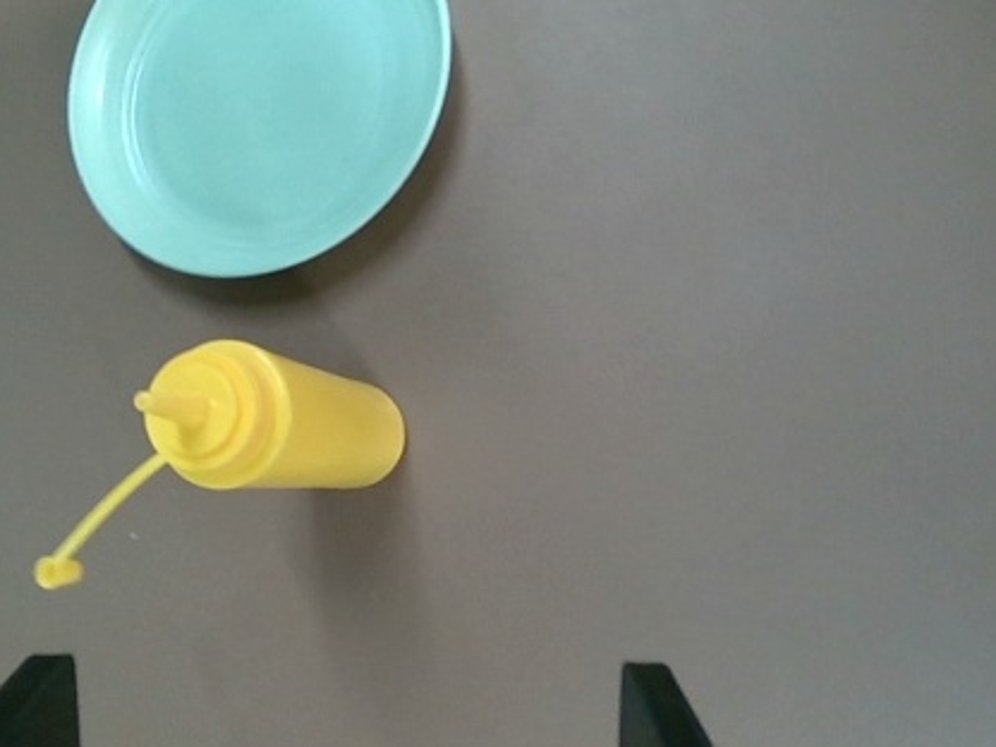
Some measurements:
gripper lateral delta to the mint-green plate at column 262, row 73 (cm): 6.3 to the left
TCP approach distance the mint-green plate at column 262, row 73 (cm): 31.6
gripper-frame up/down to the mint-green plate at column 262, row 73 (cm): 15.9 up
